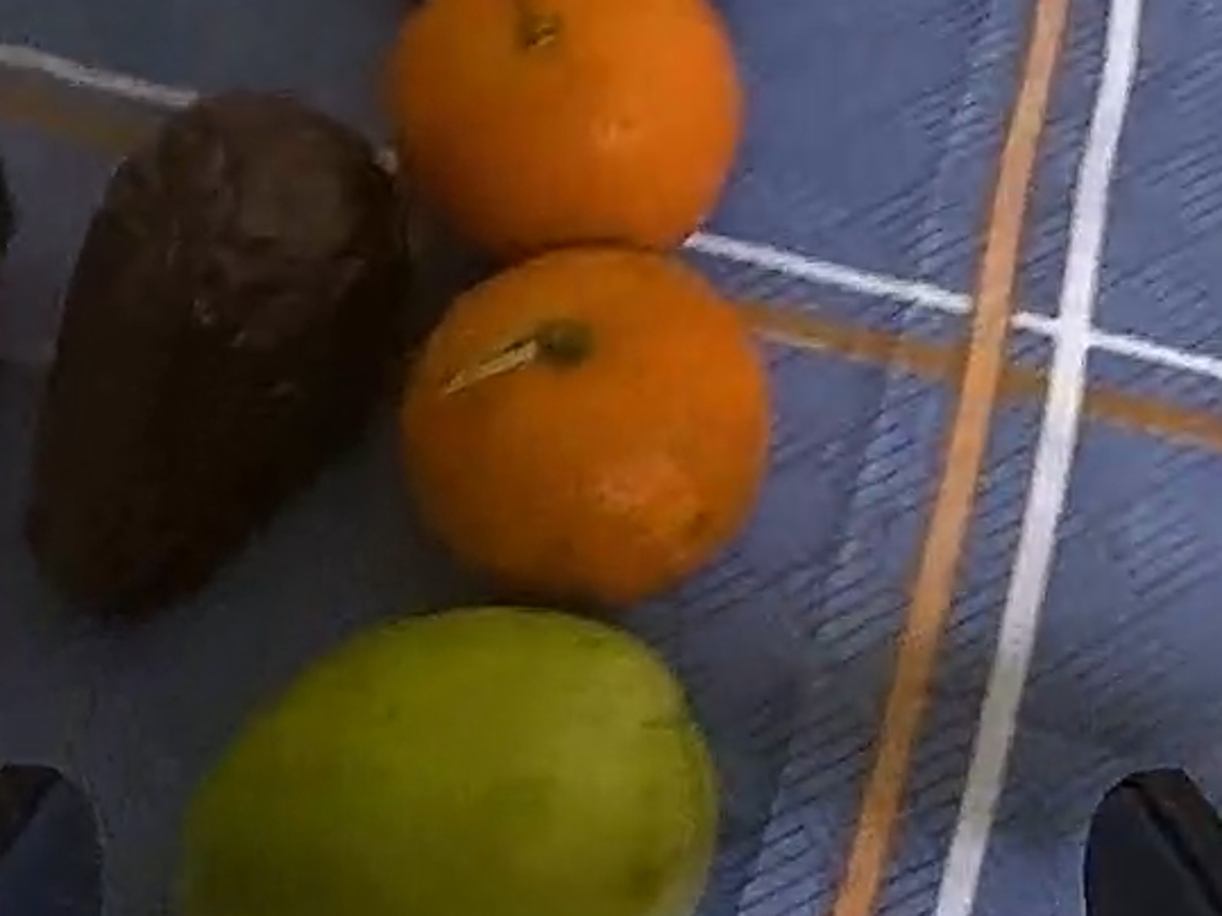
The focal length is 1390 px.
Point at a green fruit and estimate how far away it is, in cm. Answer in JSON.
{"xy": [454, 830], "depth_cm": 10.9}
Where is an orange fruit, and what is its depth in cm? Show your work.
Pixel: (581, 420)
Opposite edges: (405, 399), (767, 448)
Apparent span = √((767 − 405)² + (448 − 399)²) = 365 px
Actual span ≈ 3.5 cm
Distance from the camera = focal length × actual span / apparent span = 1390 × 3.5 / 365 = 13.3 cm
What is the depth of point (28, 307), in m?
0.172
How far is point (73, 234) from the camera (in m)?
0.175
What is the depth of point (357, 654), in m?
0.120
